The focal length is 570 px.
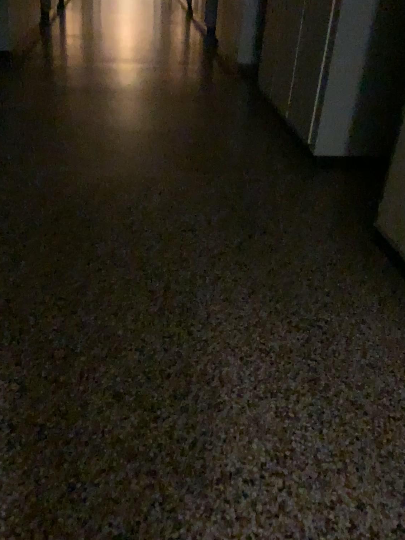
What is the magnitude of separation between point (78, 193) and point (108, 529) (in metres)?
2.27

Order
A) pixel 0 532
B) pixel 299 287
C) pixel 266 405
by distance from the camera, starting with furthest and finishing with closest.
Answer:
pixel 299 287 > pixel 266 405 > pixel 0 532

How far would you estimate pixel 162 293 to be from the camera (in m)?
2.51

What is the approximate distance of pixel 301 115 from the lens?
13.9 feet

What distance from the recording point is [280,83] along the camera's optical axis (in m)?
4.81

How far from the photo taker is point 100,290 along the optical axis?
2.49m

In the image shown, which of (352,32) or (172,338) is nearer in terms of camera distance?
(172,338)

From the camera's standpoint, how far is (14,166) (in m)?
3.69

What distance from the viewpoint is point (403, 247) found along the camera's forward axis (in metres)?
2.72

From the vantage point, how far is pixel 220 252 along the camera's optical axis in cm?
287

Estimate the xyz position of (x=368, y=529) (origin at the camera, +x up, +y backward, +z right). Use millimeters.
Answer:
(-700, -1550, 449)

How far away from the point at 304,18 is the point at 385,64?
76cm

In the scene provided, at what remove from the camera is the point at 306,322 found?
2398mm

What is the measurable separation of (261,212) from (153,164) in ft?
3.21

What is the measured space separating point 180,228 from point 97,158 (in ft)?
3.93

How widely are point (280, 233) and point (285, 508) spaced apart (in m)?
1.76

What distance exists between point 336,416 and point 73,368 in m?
0.93

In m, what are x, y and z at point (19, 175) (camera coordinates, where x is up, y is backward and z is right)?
(0.60, -3.58, -1.15)

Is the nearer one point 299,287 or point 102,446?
point 102,446

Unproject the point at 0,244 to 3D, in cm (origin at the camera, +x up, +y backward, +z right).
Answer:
(12, -278, -99)

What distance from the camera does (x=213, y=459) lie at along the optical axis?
1718 millimetres

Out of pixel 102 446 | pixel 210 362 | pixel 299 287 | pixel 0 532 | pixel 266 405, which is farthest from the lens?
pixel 299 287

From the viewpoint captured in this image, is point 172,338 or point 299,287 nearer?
point 172,338
